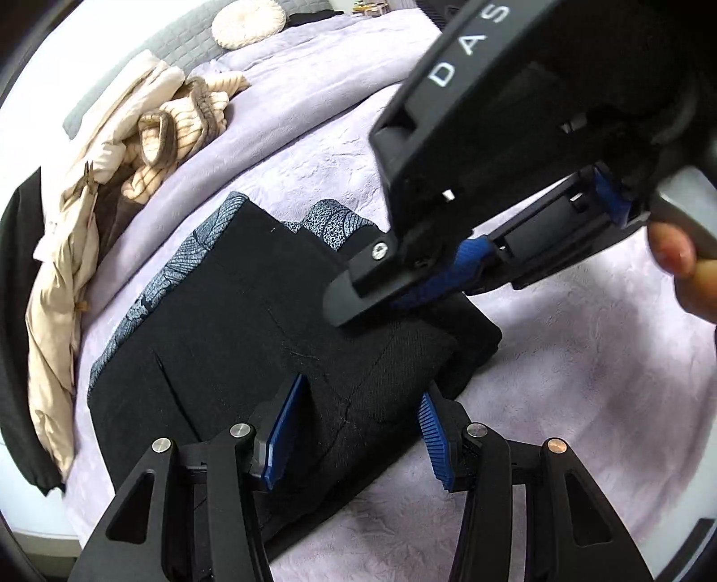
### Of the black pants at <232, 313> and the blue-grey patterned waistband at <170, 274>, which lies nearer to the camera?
the black pants

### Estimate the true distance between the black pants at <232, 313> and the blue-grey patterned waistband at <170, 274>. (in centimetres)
7.5 centimetres

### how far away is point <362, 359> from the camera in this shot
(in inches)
4.7 inches

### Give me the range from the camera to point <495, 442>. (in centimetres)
7.1 centimetres

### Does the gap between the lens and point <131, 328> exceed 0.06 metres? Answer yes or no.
yes

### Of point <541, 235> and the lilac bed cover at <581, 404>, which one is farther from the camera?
the lilac bed cover at <581, 404>

